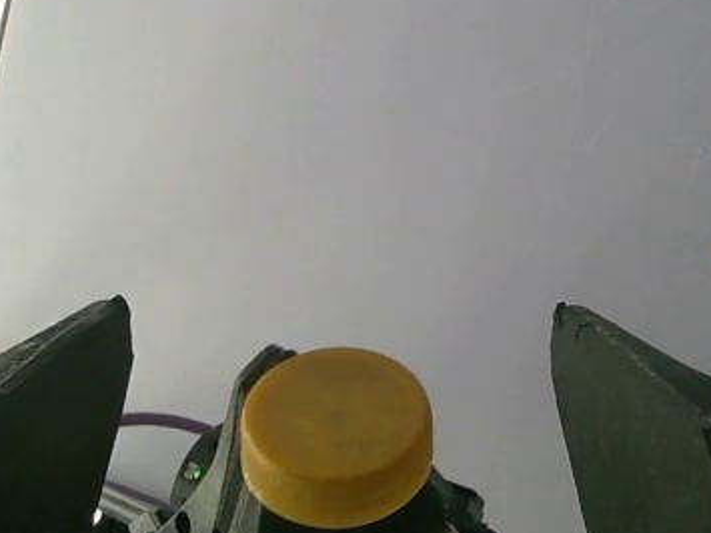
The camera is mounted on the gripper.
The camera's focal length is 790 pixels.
Work out how far the surface at x=503, y=385 is from the surface at x=285, y=379. -> Approx. 67.3 centimeters
Work out how far the surface at x=209, y=167 is from the surface at x=171, y=453. -> Approx. 33.5 centimeters
Work out how far the surface at x=111, y=151 is from the surface at x=561, y=247. -> Approx. 50.3 centimeters
